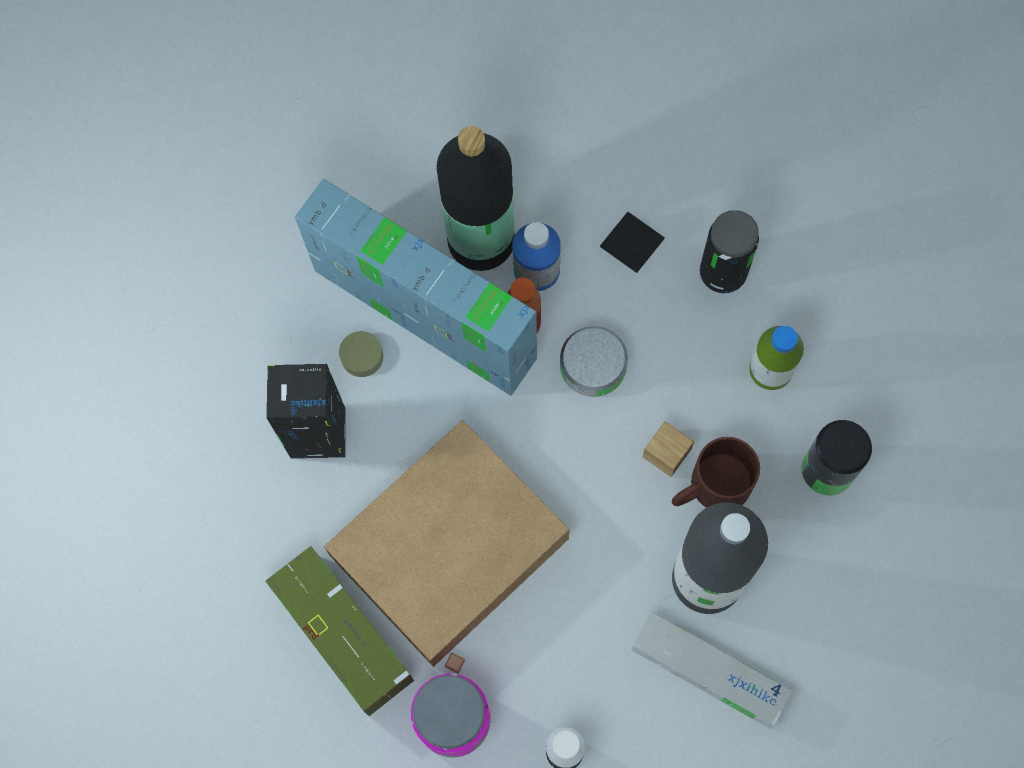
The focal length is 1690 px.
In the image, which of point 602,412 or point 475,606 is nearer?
point 475,606

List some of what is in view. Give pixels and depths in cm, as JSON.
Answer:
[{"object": "box", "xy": [448, 542], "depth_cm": 201.5}]

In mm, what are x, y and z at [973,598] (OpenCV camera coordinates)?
(561, 261, 2049)

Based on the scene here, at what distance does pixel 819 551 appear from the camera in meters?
2.068

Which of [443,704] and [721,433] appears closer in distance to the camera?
[443,704]

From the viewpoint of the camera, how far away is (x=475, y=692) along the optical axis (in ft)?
6.308

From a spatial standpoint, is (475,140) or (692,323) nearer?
(475,140)

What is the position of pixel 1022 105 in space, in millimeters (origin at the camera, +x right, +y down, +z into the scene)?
(676, -369, 2231)

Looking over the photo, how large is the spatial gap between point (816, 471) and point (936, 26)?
668 mm

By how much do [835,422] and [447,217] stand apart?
52.7cm

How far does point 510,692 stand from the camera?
2.027 m

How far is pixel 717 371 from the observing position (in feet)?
7.006

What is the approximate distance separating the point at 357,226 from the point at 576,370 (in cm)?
33.1

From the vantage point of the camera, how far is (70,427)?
2130mm

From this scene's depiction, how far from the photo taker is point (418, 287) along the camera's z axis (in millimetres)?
1974

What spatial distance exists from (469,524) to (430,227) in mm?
416

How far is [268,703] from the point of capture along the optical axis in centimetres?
202.8

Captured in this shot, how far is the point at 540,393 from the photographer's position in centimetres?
213.1
